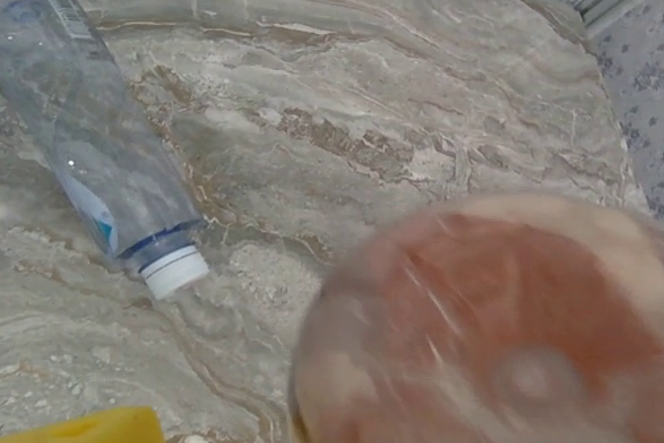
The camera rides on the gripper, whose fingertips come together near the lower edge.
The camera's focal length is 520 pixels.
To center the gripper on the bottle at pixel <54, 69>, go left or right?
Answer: left
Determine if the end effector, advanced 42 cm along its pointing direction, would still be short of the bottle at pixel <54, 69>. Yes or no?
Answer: No
